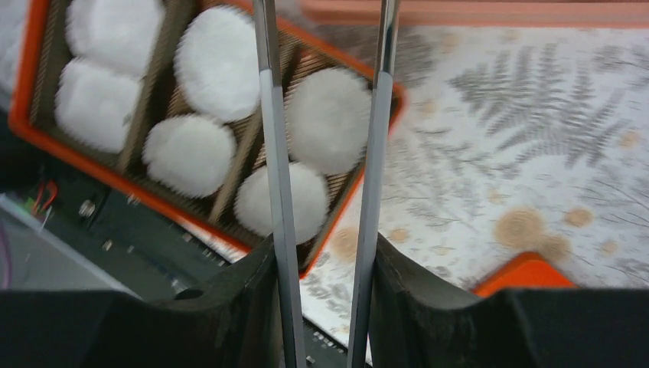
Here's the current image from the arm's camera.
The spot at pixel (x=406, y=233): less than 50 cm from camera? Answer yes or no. Yes
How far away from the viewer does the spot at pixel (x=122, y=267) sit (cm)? 41.3
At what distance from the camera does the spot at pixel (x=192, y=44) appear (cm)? 31.1
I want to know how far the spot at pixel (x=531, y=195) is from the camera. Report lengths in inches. 12.6
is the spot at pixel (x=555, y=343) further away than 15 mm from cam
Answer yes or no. Yes
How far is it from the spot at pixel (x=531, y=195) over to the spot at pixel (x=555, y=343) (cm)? 34.0
